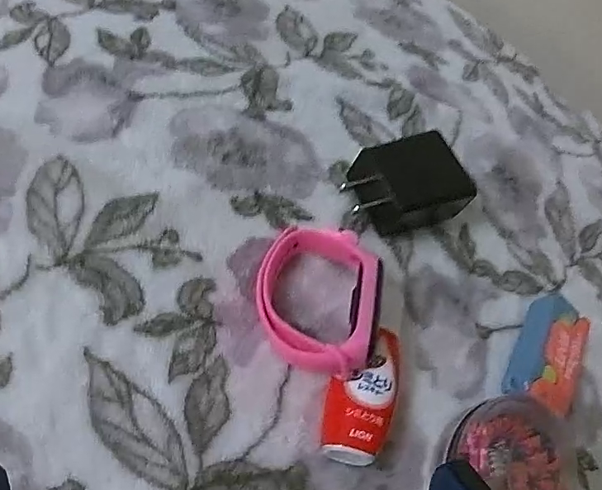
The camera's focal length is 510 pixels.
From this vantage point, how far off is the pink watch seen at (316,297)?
0.23 m
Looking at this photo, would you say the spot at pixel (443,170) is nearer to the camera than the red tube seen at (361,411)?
no
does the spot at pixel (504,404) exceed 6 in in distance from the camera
yes
